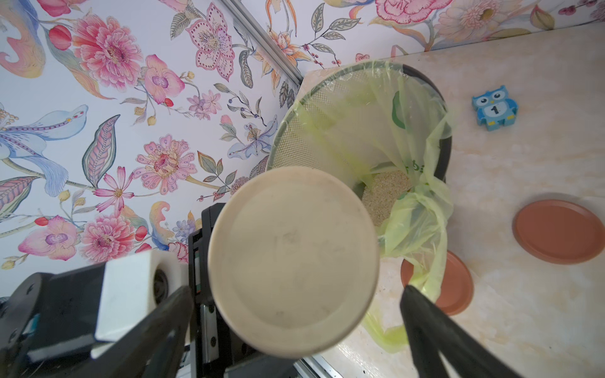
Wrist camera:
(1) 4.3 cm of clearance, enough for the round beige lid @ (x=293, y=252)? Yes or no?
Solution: No.
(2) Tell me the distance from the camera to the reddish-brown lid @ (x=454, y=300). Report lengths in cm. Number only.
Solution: 26.5
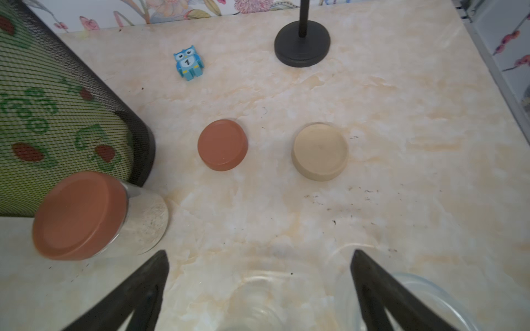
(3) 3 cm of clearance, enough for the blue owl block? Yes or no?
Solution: No.
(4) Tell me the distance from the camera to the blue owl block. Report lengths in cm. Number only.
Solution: 37.9
